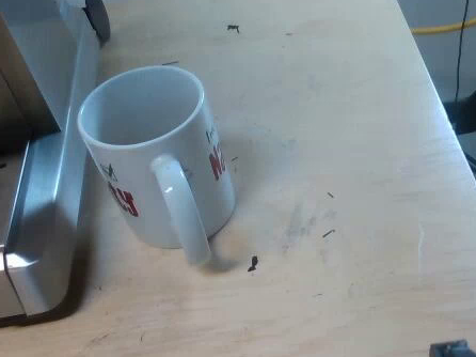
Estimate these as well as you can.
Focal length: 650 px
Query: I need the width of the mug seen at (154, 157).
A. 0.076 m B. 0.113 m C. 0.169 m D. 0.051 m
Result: A.
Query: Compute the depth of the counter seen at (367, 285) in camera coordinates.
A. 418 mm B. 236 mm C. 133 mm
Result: A.
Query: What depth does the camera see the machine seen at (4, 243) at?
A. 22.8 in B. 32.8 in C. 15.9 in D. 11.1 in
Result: C.
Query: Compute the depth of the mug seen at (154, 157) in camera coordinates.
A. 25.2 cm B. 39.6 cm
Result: B.
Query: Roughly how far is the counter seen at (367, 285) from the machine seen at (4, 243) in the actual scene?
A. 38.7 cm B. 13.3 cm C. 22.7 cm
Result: C.
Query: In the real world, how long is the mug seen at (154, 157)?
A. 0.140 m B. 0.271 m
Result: A.
